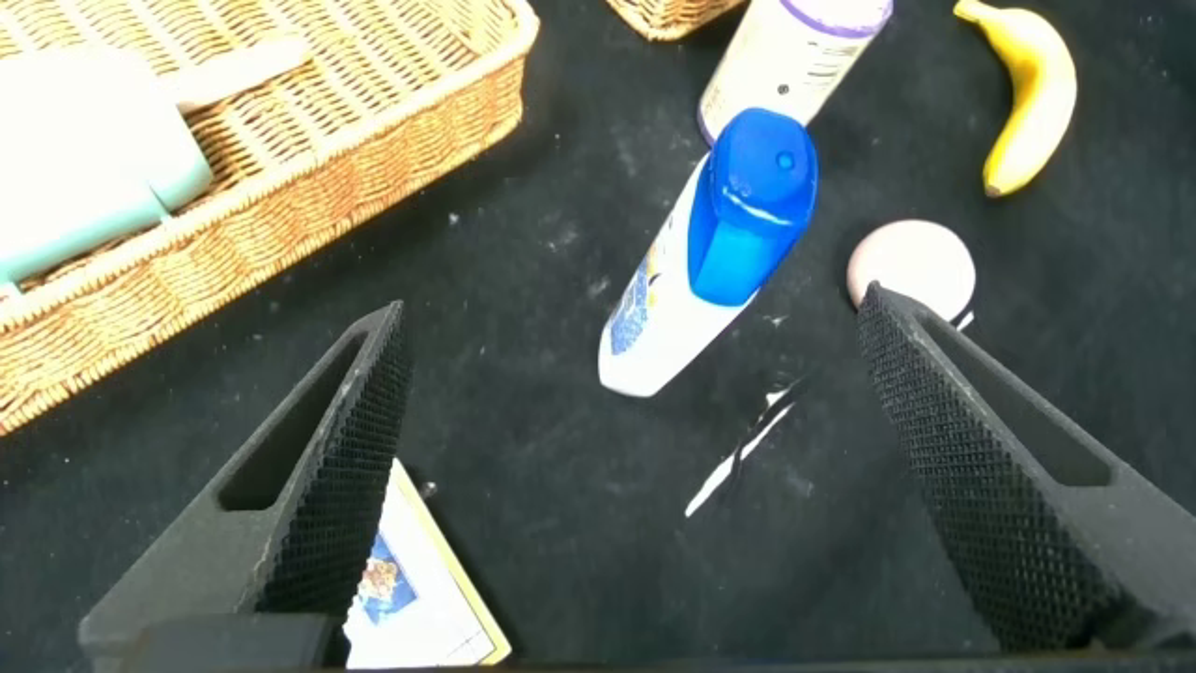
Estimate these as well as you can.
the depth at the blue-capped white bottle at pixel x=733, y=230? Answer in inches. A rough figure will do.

7 inches.

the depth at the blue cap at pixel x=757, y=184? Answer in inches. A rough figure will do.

7 inches.

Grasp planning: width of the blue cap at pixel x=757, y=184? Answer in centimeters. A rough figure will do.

4 centimeters.

